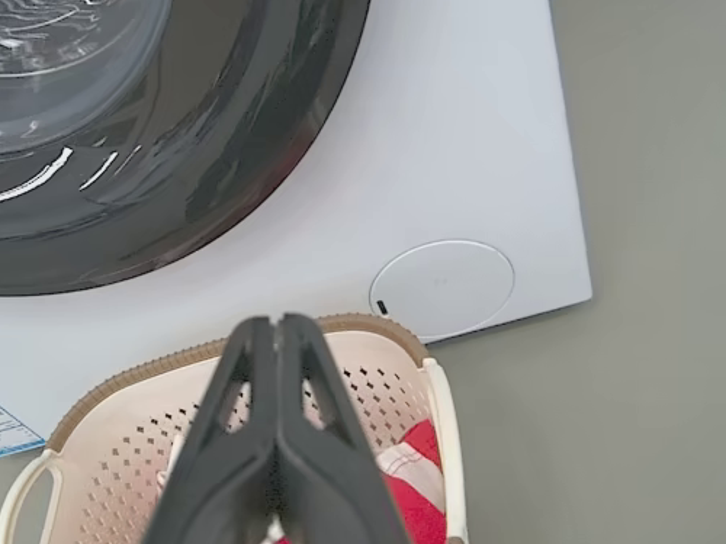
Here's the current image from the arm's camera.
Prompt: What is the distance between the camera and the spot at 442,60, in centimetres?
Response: 37.4

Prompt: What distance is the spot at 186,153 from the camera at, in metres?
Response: 0.368

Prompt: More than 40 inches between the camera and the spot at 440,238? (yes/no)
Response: No

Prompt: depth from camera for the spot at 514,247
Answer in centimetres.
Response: 48.9

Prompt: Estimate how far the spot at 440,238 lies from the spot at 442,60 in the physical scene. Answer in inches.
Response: 5.3

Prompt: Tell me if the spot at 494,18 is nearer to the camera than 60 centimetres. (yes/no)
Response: Yes

